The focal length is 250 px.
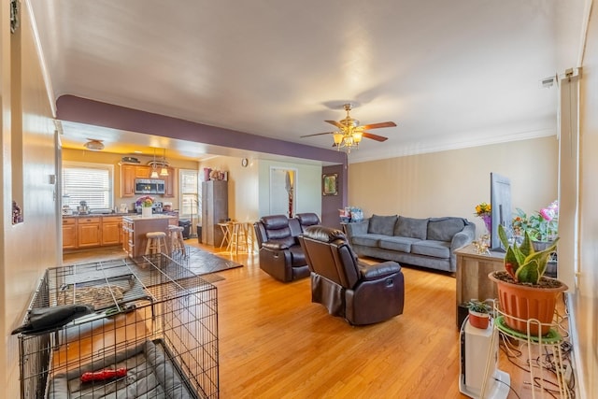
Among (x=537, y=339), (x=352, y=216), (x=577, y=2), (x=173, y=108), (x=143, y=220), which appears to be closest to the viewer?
(x=537, y=339)

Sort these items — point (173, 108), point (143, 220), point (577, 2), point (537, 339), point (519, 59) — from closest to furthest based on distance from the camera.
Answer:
point (537, 339) → point (577, 2) → point (519, 59) → point (173, 108) → point (143, 220)

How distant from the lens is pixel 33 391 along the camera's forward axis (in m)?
1.27

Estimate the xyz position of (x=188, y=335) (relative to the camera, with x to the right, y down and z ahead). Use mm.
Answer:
(-1103, 1359, 2537)

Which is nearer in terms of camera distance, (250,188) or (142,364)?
(142,364)

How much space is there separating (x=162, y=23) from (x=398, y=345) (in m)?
3.19

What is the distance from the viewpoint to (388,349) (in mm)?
2236

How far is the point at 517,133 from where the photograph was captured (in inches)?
169

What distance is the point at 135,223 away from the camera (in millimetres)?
5020

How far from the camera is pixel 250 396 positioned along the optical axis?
1.72 m

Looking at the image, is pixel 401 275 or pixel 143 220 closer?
pixel 401 275

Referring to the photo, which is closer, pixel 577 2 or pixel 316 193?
pixel 577 2

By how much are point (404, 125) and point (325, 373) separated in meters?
3.82

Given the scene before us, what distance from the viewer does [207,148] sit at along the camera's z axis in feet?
14.7

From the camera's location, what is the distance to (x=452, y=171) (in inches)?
199

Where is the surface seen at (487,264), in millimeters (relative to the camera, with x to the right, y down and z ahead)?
(1807, 628, 2443)

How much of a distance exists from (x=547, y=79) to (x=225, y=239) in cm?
633

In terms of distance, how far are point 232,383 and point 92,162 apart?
7.35 m

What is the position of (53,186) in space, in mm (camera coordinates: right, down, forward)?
(-2536, -135, 2633)

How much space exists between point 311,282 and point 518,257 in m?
2.18

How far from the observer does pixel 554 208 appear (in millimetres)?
2285

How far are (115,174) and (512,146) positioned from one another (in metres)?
9.15

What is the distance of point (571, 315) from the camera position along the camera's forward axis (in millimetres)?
1788
